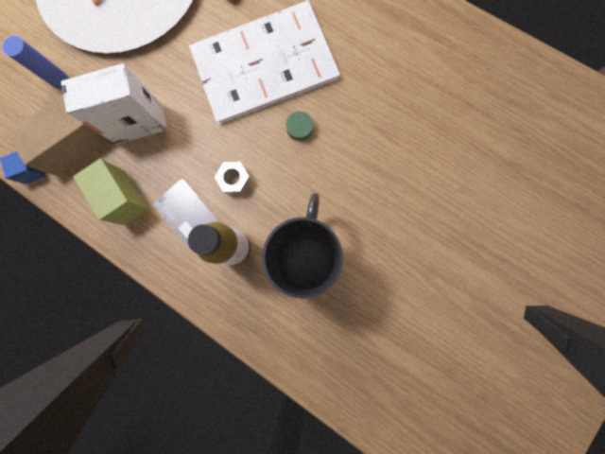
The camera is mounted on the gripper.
Query: Find the depth of the card at (182, 210). Tell me briefly.
Result: Roughly 445 millimetres from the viewpoint.
Query: I want to know how far the bottle at (218, 243) is from the camera. Tell me briefly.
Result: About 321 millimetres.
Query: Give me the direct distance from the card at (182, 210) to the cap at (299, 126). Tell me briefly.
Result: approx 197 millimetres
Query: what's the real distance the mug at (302, 255) to the nut at (225, 175)
Tell me briefly.
Result: Just about 151 millimetres.
Query: How far off is the mug at (302, 255) from whoever took this picture? Tell me briefly.
Result: The depth is 425 millimetres.
Query: What's the camera's distance to the cap at (299, 126)? Tell me briefly.
Result: Depth: 438 millimetres.
Query: Is the separation between the spot at pixel (548, 416) and the camera under 540 millimetres?
Result: yep
